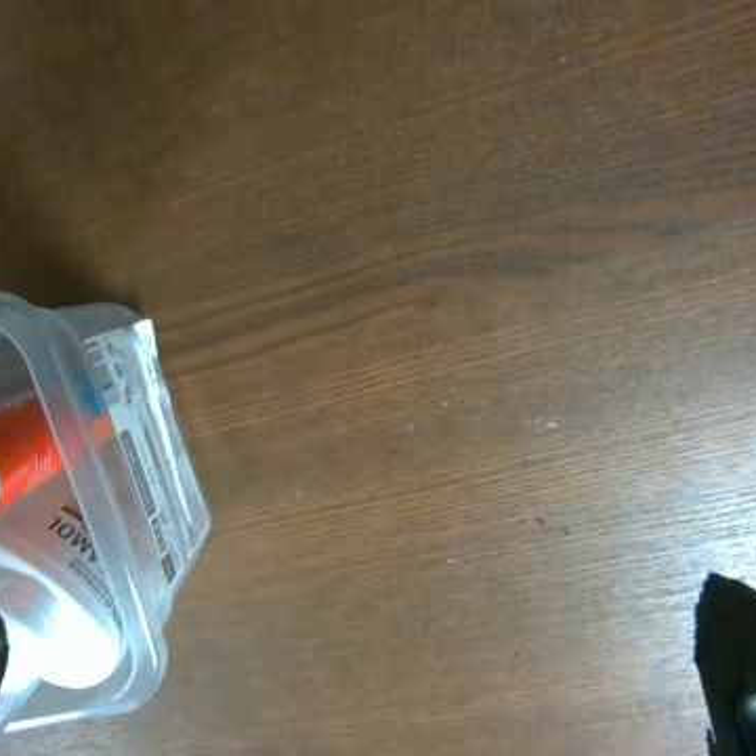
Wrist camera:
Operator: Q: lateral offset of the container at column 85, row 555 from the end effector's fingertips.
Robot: My estimate is 7.5cm to the left.
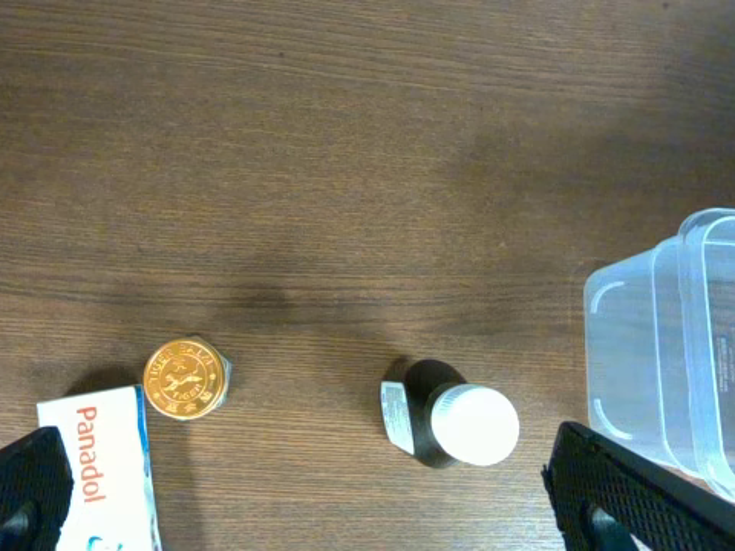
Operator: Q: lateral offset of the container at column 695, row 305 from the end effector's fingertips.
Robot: My estimate is 17.3cm to the right.
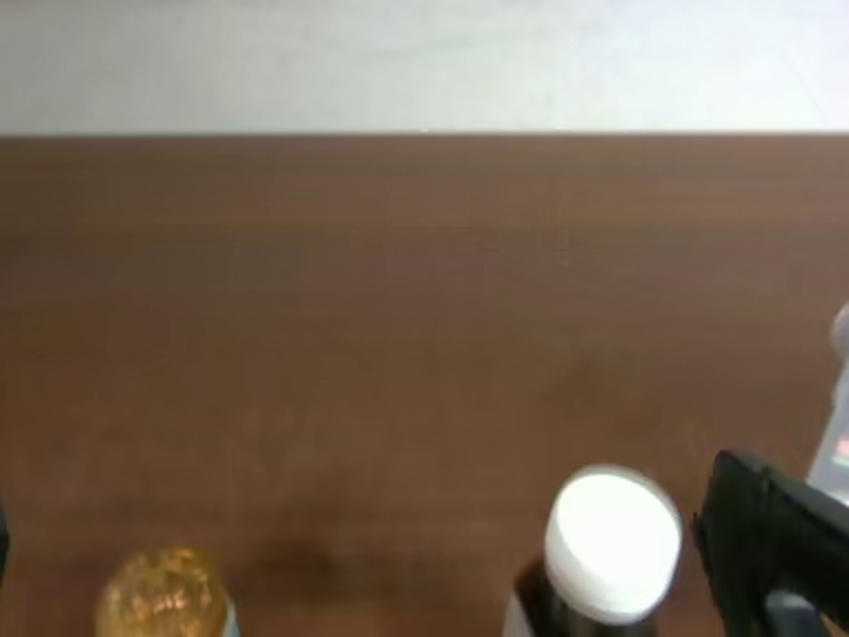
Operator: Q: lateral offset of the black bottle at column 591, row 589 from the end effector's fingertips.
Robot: My estimate is 5.6cm to the right.
